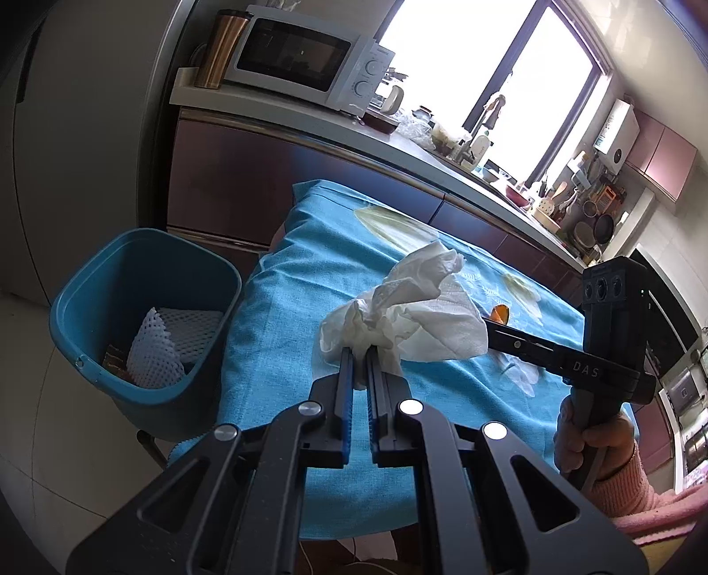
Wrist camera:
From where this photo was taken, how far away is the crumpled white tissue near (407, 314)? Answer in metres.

0.121 m

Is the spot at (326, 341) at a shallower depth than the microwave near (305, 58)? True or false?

true

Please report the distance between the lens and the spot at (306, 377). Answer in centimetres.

18.1 cm

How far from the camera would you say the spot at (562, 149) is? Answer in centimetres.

131.9 cm

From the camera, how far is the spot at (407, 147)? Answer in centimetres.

70.7 cm

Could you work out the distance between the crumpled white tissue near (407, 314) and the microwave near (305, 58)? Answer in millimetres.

758 mm

